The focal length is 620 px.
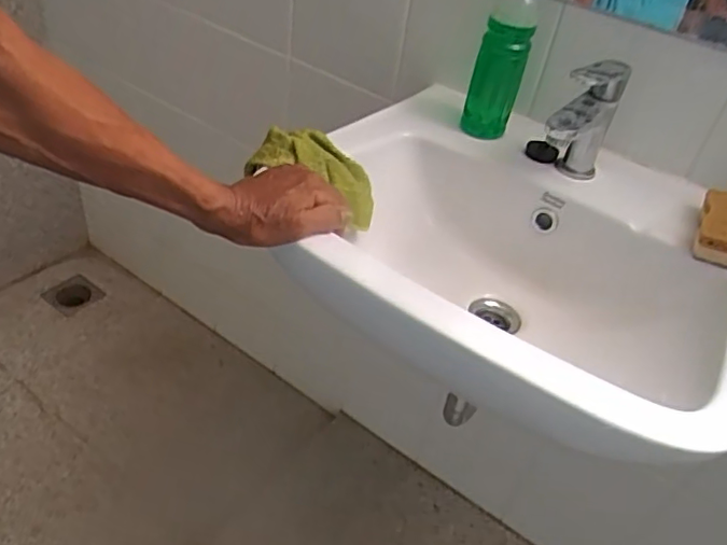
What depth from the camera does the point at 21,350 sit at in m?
1.45

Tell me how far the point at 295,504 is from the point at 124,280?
2.576 ft

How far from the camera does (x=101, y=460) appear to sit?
1306mm

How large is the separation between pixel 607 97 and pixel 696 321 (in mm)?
246

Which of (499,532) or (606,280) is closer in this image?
(606,280)

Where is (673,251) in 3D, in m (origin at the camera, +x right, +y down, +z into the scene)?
(0.319, -0.022, 0.646)

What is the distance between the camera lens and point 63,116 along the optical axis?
38.4 centimetres

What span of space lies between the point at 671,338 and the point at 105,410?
1.17m

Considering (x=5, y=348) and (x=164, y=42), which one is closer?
(x=164, y=42)

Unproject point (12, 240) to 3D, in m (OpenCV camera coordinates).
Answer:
(-0.873, -0.079, 1.534)

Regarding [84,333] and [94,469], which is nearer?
[94,469]

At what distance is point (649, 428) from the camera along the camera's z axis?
1.449ft

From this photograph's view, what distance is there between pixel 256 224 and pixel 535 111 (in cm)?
44.1

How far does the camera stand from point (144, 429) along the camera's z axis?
4.510 feet

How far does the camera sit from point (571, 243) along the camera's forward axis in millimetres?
712

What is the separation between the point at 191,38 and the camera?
1.13 meters

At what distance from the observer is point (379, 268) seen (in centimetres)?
54.1

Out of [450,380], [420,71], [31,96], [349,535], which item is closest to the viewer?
[31,96]

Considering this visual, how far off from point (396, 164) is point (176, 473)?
0.91m

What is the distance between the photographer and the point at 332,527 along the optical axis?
1250 millimetres

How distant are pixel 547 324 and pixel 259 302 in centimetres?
97.6

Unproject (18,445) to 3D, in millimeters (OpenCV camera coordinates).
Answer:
(-709, 355, 1270)

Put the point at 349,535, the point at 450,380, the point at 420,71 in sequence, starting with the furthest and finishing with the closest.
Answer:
the point at 349,535 → the point at 420,71 → the point at 450,380
